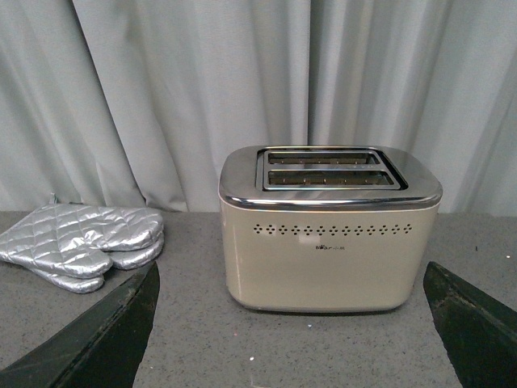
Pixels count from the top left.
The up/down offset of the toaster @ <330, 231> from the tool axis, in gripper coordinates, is 132 millimeters down.
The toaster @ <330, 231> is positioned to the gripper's right.
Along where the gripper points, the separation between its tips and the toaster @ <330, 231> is 201 millimeters.
